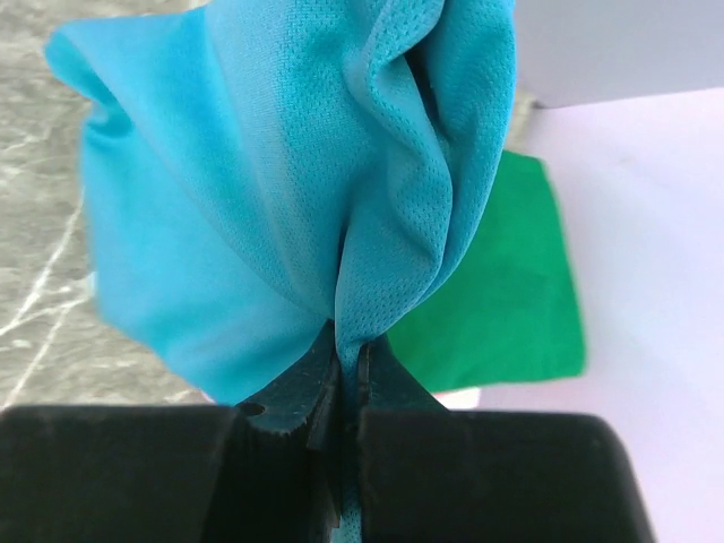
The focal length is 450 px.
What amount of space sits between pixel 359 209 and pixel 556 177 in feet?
1.409

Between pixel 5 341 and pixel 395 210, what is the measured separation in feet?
0.915

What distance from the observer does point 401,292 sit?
0.375ft

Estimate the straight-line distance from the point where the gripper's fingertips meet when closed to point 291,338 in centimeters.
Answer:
2.3

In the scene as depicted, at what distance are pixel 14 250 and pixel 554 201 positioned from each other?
0.428 metres

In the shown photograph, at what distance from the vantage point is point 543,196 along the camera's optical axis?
0.424m

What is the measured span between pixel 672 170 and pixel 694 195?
3.1 centimetres

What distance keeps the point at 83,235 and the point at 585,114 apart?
0.477 m

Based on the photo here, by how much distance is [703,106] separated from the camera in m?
0.387

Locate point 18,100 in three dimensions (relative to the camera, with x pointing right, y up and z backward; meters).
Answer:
(-0.198, 0.095, -0.248)

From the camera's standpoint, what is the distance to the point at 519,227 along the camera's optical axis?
381 mm

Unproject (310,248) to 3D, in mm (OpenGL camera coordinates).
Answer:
(-17, 6, -126)

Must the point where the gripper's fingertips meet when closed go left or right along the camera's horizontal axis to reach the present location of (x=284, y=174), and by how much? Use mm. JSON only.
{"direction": "left", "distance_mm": 18}

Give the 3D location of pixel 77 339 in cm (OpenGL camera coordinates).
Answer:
(-19.1, -4.6, -28.6)

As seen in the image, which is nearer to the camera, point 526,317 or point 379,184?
point 379,184

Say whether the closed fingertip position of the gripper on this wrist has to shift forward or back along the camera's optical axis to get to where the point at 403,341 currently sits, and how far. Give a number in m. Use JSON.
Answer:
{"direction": "forward", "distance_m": 0.116}

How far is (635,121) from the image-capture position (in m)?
0.430

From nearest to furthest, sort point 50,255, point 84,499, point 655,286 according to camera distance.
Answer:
point 84,499 → point 50,255 → point 655,286

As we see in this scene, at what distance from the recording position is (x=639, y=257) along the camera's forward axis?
40.6 centimetres

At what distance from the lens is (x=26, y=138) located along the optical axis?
0.253 meters

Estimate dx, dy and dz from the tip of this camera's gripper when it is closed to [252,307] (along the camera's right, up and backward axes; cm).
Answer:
(-3.7, 0.5, -1.2)

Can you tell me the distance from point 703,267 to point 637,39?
7.60 inches

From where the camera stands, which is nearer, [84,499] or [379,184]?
[84,499]

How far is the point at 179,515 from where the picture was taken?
2.9 cm

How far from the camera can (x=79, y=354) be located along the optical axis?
0.289m

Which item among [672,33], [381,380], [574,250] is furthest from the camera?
[574,250]

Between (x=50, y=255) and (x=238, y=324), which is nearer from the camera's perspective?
(x=238, y=324)
